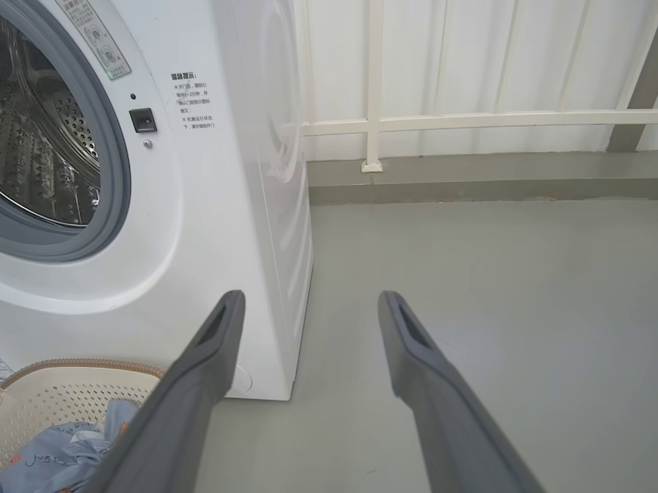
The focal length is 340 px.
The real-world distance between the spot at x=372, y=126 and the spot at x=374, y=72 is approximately 0.157 m.
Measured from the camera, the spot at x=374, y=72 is 1.003 m away.
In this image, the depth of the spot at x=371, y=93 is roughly 1.037 m.
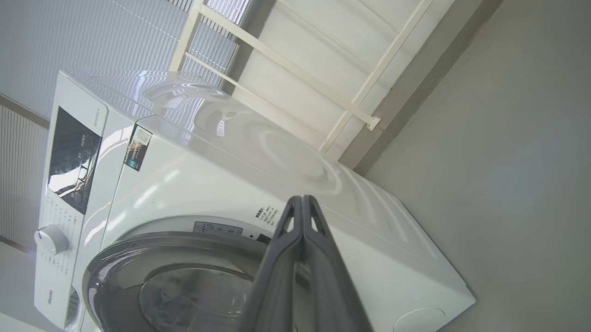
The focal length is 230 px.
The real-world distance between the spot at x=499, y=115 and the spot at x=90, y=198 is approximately 0.943 m.
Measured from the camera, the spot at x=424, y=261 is 0.444 m away.
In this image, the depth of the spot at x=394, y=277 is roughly 0.391 m.
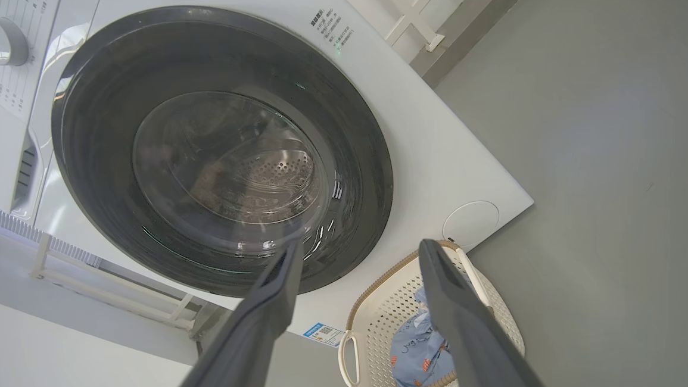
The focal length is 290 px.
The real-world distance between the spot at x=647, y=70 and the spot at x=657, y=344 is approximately 0.472 m.
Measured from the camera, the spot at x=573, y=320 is 0.394 m away.
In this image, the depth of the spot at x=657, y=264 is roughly 0.351 m.
